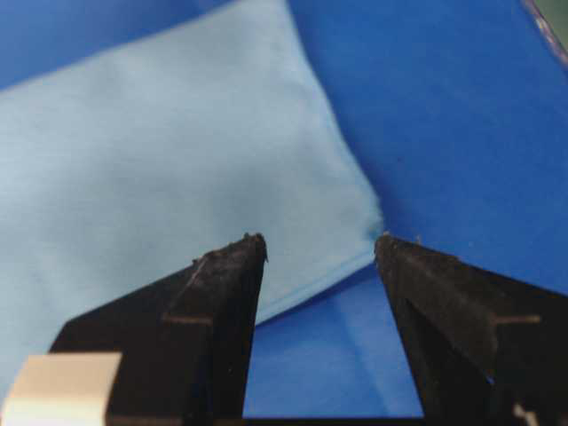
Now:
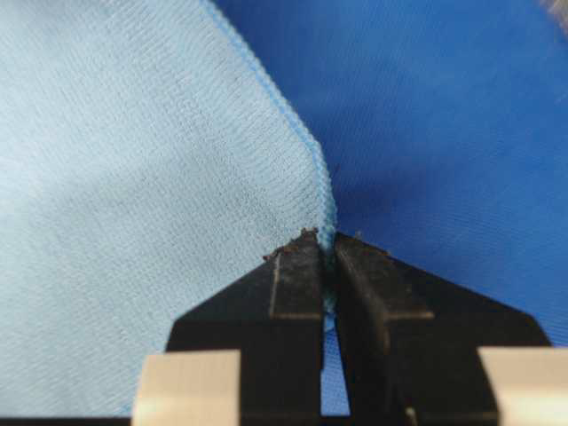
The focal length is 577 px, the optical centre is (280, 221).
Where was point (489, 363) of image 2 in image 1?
moved
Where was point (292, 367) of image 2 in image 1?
on the gripper
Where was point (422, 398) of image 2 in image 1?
on the gripper
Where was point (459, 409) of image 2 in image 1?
on the gripper
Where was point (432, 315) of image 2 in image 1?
on the gripper
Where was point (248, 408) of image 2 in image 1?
on the gripper
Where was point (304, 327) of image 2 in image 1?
on the gripper
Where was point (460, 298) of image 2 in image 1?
on the gripper
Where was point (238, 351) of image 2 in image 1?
on the gripper
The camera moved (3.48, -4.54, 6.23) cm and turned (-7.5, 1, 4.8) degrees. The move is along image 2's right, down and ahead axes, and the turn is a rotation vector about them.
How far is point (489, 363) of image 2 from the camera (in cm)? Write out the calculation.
In image 1: it moved, so can't triangulate
Estimated depth ≈ 7.8 cm
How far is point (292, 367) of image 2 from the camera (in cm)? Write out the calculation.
In image 1: it moves with the camera, so can't triangulate
Estimated depth ≈ 7.7 cm
